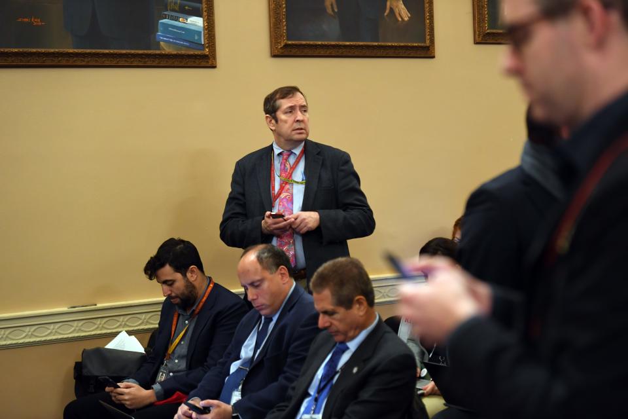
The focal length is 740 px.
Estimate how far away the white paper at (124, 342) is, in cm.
496.1
